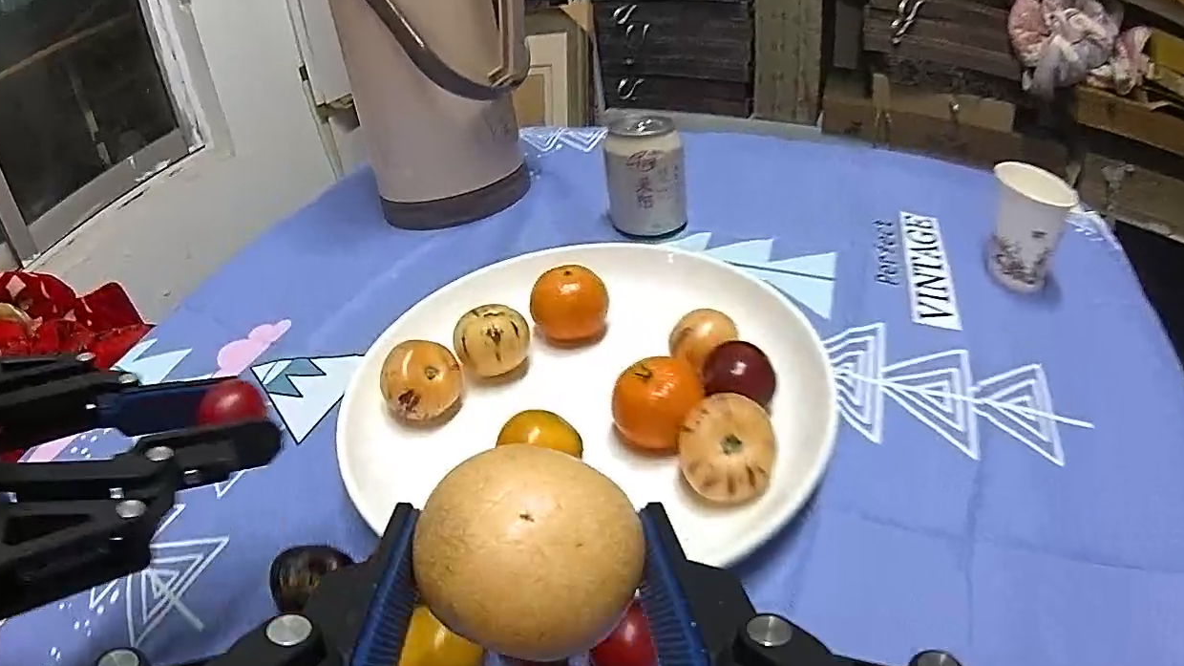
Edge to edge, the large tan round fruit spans 0.043m.
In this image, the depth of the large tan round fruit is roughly 0.097m.
